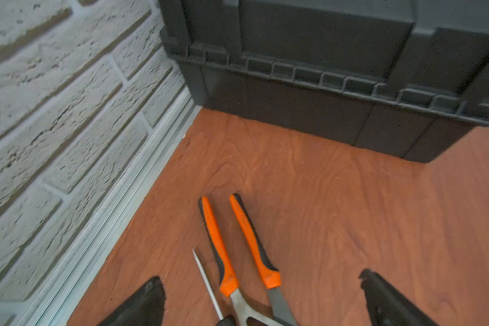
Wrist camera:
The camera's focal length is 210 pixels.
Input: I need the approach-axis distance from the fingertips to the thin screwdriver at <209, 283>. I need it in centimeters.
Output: ~8.9 cm
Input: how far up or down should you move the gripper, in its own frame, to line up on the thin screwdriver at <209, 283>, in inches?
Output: Down by 5.1 in
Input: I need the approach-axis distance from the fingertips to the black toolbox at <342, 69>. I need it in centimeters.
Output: ~18.8 cm
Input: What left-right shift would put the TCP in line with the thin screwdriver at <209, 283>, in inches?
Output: Left by 2.5 in
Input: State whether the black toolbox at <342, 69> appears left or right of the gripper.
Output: Right
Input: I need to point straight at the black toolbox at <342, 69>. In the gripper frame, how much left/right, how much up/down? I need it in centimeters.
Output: Right by 8.5 cm, up by 7.2 cm
